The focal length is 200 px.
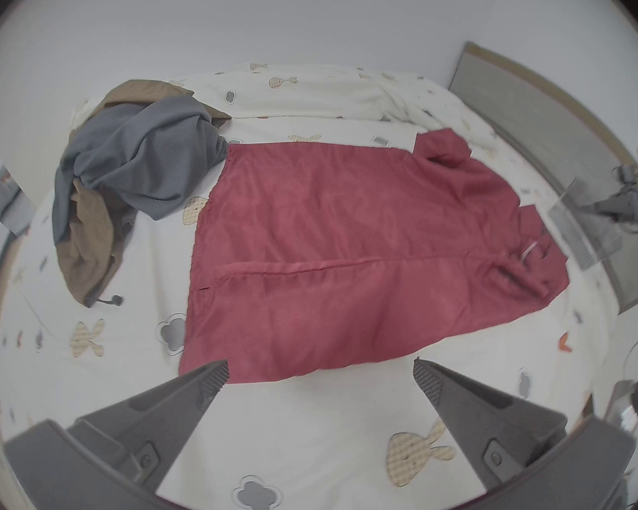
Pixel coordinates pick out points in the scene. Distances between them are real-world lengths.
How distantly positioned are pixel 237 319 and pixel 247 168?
24.8 centimetres

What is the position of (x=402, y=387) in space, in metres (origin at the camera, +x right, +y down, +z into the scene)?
(0.081, 0.126, 0.158)

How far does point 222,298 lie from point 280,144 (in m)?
0.274

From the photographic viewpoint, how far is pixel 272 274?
0.189 metres

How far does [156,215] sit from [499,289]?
0.497 meters

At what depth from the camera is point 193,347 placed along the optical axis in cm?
14.7

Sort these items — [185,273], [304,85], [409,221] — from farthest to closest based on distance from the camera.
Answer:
[304,85] > [409,221] > [185,273]

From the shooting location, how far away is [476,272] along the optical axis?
212mm

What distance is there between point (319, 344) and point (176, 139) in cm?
32.0

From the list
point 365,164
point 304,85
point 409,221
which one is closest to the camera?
point 409,221

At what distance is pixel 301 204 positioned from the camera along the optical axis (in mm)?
270

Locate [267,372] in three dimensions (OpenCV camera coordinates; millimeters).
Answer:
(-43, 98, 146)

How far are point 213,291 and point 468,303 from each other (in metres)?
0.273

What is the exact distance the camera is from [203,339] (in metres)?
0.155

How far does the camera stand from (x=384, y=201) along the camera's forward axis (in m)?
0.276

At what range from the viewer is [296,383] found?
0.512 ft

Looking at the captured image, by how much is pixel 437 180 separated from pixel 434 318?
0.259 metres

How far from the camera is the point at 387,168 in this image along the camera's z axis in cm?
32.1

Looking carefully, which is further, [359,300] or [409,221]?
[409,221]

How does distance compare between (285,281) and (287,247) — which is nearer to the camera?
(285,281)

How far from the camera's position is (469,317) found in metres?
0.172

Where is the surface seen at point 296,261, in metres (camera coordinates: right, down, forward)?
(-0.025, 0.007, 0.220)

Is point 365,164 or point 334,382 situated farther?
point 365,164
